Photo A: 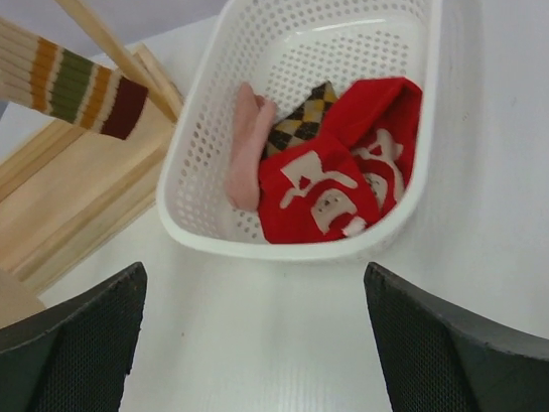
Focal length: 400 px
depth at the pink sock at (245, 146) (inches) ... 16.3
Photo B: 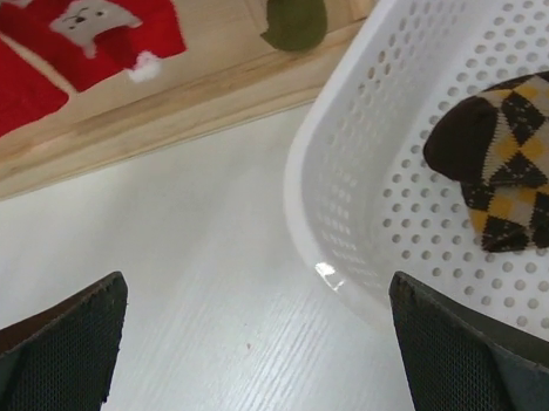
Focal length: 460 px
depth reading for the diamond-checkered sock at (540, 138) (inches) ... 10.4
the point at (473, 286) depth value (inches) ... 10.8
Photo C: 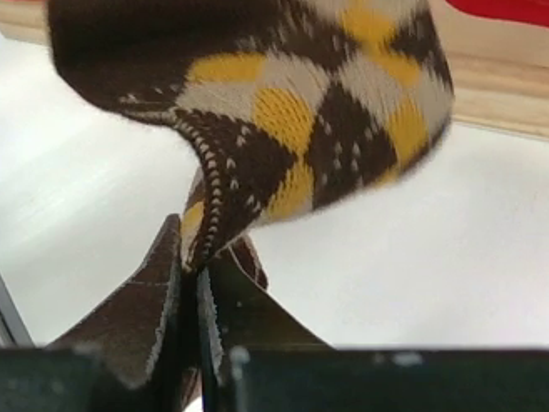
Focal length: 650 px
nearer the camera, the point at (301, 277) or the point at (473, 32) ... point at (301, 277)
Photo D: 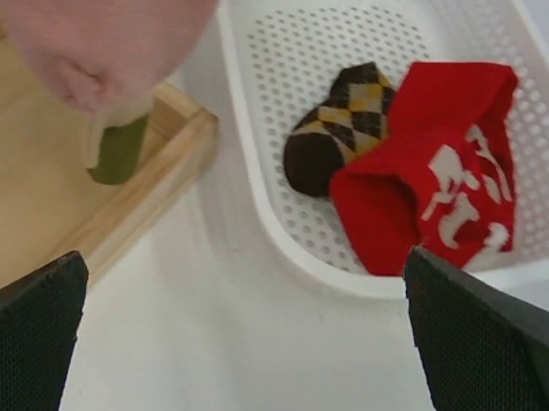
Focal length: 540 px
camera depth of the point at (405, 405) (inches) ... 13.9
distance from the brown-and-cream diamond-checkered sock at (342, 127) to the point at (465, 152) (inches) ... 3.6
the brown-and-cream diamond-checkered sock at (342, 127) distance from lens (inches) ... 16.4
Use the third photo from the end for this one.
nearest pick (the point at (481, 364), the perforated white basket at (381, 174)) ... point at (481, 364)
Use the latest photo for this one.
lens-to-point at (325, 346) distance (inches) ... 14.4
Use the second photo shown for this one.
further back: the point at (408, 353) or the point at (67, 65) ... point at (67, 65)
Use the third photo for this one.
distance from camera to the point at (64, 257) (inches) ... 15.9
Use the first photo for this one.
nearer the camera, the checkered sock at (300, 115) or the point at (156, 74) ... checkered sock at (300, 115)
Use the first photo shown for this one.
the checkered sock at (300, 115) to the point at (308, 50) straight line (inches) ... 4.7
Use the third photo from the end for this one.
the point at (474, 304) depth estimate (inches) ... 10.7
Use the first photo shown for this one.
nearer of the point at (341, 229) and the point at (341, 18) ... point at (341, 229)
